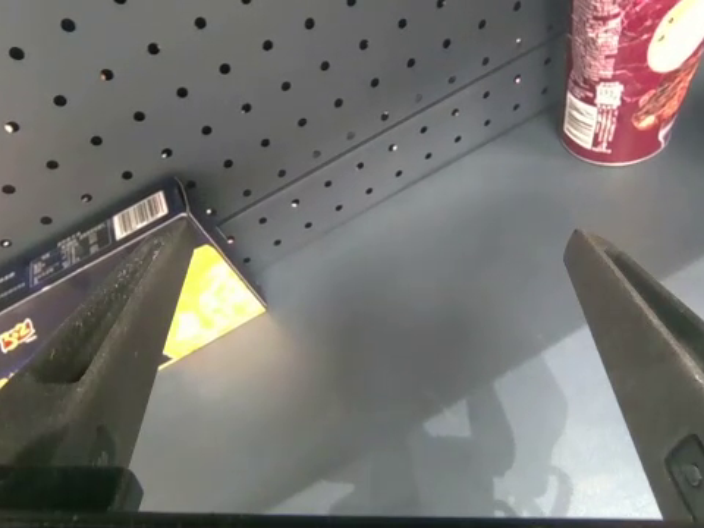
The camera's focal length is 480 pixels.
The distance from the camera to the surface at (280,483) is 0.26m.
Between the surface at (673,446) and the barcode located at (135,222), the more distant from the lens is the barcode located at (135,222).
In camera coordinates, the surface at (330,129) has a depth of 0.30m.
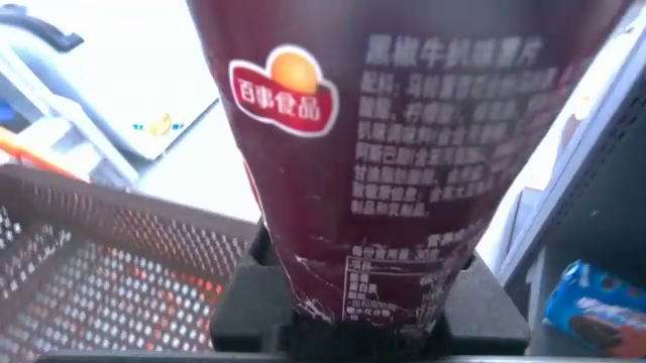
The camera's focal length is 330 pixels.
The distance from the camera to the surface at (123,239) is 0.35m.
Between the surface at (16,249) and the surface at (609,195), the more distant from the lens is the surface at (609,195).
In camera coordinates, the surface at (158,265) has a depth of 0.34m.
